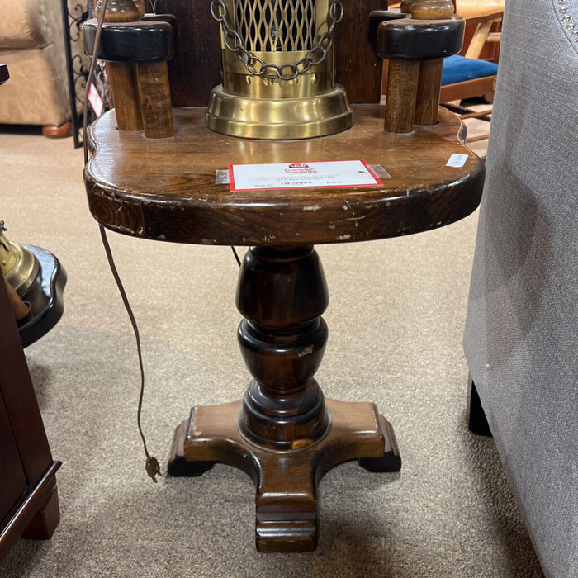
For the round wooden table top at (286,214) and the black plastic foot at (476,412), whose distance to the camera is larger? black plastic foot
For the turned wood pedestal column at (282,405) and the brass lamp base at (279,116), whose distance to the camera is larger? turned wood pedestal column
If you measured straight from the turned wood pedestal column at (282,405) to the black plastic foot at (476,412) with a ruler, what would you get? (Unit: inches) 12.9
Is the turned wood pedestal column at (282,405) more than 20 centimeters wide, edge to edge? yes
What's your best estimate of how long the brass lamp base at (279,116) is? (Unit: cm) 17.5
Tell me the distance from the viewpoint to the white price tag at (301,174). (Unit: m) 0.985
